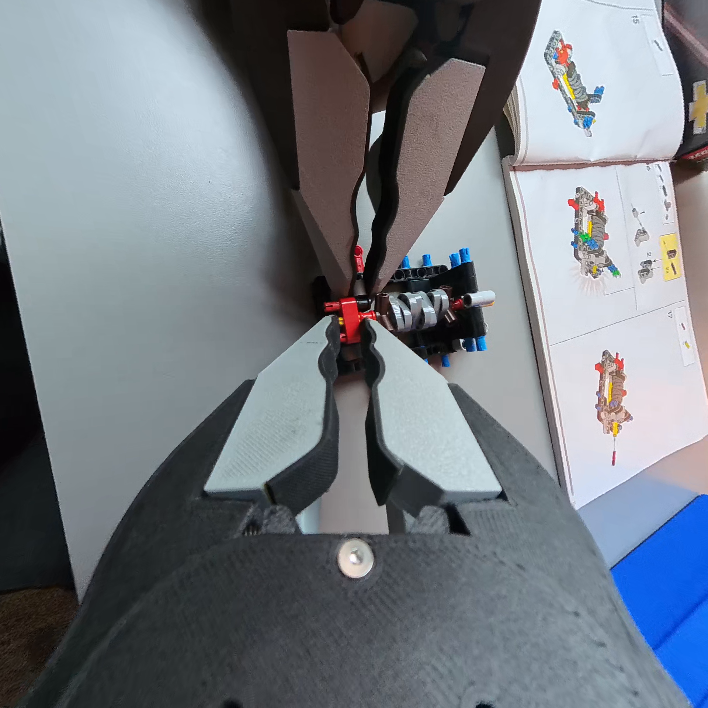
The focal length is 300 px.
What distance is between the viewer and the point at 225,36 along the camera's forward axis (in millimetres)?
152

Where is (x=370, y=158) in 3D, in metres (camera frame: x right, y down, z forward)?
(0.009, -0.102, 0.155)

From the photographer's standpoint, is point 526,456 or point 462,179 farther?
point 462,179

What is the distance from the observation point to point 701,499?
0.959 feet

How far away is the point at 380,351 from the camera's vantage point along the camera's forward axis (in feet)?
0.36

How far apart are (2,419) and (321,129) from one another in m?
0.24

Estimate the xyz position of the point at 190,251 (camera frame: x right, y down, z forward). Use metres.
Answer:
(-0.082, -0.051, 0.148)

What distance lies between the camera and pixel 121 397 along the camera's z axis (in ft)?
0.46

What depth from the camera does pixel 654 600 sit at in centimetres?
22.0

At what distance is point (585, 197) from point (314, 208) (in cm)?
24.1

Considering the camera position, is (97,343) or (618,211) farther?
(618,211)

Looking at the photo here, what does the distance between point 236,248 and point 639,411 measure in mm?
344

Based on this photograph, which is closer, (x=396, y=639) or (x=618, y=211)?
(x=396, y=639)

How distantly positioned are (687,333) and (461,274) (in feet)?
0.94

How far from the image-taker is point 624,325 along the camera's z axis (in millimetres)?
252

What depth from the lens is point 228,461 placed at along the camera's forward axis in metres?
0.07

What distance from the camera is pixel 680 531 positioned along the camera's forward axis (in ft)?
0.87

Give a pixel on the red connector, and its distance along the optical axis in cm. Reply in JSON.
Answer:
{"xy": [350, 312], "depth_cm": 14.9}
